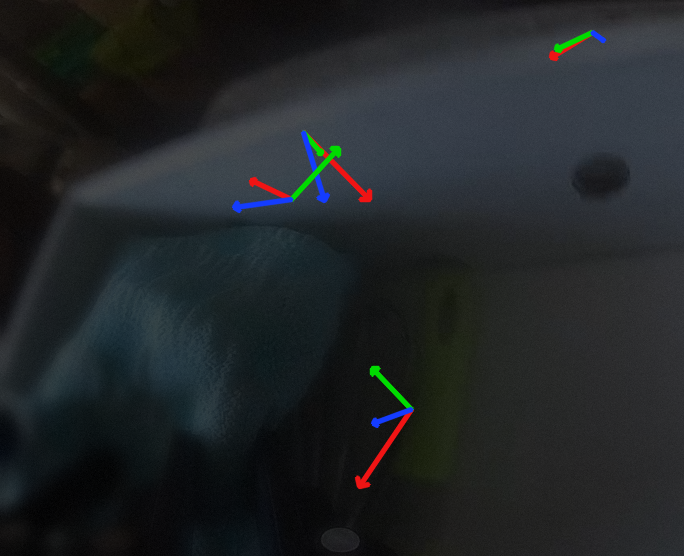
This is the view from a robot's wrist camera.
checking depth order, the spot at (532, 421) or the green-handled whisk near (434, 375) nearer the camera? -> The spot at (532, 421)
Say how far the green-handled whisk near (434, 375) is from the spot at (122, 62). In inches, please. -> 45.7 in
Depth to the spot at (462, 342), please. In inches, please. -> 7.6 in
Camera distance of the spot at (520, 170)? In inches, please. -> 6.2 in
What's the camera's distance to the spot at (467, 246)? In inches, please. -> 7.9 in
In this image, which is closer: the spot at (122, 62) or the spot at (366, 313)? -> The spot at (366, 313)
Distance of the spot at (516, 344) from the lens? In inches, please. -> 7.2 in
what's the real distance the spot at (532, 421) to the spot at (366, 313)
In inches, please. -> 3.4 in
